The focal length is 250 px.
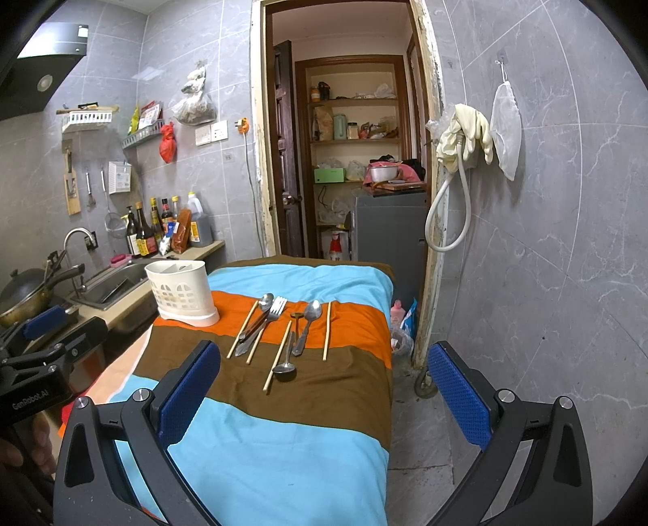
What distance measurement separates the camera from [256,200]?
3.318 feet

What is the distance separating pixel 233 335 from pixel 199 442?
243mm

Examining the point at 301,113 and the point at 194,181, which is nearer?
the point at 194,181

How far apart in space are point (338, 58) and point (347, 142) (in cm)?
83.8

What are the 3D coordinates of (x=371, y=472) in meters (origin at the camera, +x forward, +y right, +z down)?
(0.211, 0.057, 0.232)

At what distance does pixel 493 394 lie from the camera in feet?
0.204

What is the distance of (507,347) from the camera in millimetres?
526

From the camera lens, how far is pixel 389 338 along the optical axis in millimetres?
484

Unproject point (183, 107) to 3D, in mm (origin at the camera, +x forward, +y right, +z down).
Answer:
(776, -594, -700)

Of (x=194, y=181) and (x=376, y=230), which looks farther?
(x=376, y=230)

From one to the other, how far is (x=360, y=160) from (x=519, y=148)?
1823 millimetres

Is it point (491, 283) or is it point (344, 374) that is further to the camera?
point (491, 283)

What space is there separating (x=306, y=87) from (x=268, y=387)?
231.9 cm

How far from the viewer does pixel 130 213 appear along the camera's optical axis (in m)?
0.924

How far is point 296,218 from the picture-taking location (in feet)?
5.583

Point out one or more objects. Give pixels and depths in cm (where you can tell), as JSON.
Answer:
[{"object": "tiled wall", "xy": [547, 243]}, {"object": "floor", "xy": [421, 437], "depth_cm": 85.5}]

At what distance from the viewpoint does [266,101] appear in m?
0.864

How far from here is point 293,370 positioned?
0.350 metres
